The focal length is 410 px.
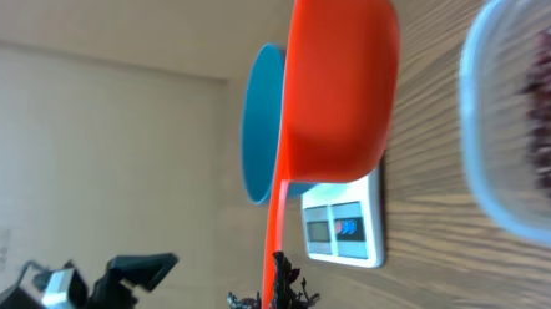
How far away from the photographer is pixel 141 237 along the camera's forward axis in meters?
1.108

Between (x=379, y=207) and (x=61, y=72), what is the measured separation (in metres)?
0.974

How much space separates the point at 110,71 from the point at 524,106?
1.081 meters

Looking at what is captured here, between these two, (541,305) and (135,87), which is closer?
(541,305)

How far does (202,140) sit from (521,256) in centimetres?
102.2

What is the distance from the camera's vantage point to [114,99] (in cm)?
109.6

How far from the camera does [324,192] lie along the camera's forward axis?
0.448 meters

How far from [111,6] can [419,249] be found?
2.514 ft

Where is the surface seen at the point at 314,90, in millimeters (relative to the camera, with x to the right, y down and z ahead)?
(10, -16, 102)

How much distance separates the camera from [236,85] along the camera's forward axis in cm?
107.6

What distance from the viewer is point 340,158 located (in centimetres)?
10.5

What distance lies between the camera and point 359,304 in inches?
15.83

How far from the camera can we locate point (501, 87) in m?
0.189

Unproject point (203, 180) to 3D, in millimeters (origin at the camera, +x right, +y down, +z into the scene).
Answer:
(-208, 76, 1184)

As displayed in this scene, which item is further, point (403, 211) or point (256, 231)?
point (256, 231)

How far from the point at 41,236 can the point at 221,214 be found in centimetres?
45.6

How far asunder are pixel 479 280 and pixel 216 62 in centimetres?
90.4

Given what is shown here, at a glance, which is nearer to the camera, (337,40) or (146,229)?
(337,40)

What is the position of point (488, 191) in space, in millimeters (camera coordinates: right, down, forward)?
(94, 16, 176)

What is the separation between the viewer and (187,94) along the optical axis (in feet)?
3.829

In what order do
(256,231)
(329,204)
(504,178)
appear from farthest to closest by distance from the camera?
1. (256,231)
2. (329,204)
3. (504,178)

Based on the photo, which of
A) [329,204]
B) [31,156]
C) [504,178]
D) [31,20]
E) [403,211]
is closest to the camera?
[504,178]

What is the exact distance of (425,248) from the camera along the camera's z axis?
316 mm
